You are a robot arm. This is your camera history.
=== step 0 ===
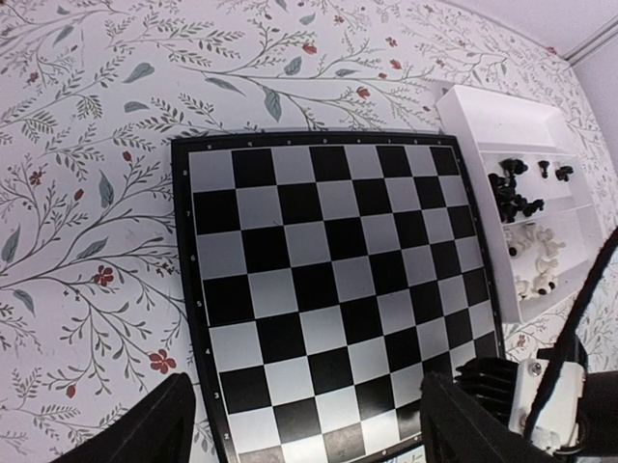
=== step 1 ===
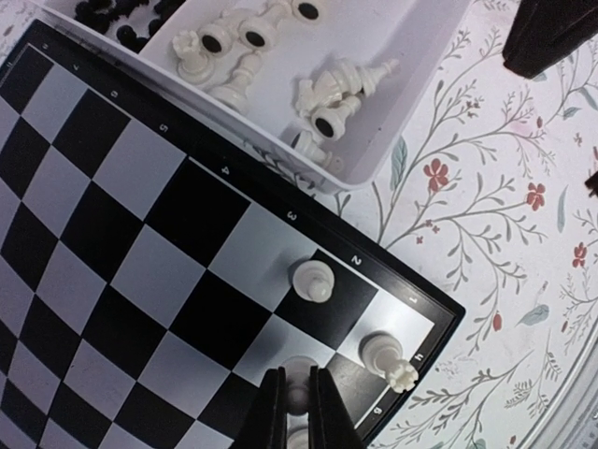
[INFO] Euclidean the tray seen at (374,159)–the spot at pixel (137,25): 13.8 cm
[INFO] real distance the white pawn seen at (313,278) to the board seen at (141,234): 7.1 cm
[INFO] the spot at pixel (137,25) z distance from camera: 13.1 cm
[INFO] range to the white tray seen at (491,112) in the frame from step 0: 37.6 cm
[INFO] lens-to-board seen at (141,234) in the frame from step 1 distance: 11.9 cm
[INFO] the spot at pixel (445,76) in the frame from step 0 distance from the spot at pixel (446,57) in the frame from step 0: 4.3 cm
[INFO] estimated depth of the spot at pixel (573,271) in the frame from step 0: 36.0 cm
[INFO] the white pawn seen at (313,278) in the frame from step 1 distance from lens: 11.9 cm
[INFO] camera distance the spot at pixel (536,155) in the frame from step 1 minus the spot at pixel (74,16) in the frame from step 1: 2.9 cm
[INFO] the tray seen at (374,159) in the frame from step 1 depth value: 11.6 cm
